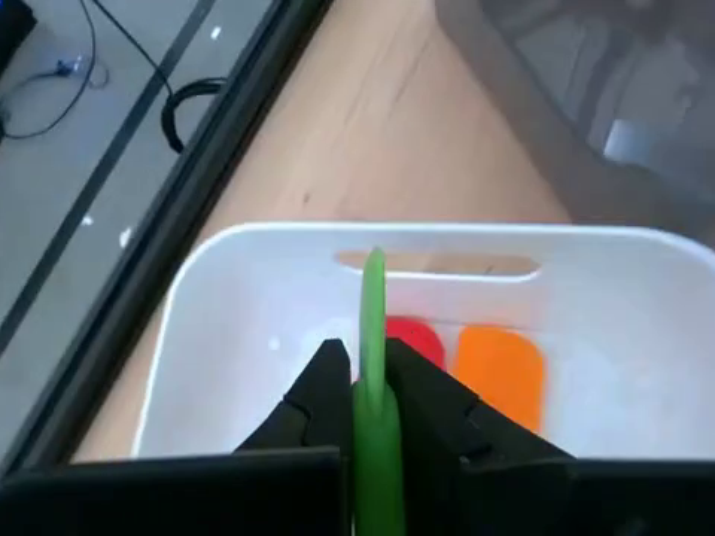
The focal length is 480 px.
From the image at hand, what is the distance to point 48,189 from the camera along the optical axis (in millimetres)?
1479

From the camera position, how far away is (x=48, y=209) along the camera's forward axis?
145.3 cm

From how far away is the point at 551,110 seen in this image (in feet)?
0.670

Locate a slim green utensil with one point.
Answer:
[371, 335]

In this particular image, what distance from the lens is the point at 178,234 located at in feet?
0.721

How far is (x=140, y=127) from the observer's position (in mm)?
1449

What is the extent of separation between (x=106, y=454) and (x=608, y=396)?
20.4 cm

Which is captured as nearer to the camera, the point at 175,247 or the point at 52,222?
the point at 175,247

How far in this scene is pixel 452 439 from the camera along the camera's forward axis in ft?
0.208

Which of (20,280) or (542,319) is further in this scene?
(20,280)

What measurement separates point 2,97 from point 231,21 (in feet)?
3.177

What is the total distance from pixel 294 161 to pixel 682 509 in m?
0.211

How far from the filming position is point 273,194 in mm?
227

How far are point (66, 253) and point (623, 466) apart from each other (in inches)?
63.51

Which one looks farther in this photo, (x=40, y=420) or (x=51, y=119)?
(x=51, y=119)

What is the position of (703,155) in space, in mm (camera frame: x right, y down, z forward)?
(124, -40, 183)

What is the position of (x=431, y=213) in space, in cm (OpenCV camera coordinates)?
(3.0, -2.2, 20.3)

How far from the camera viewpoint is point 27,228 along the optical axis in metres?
1.453
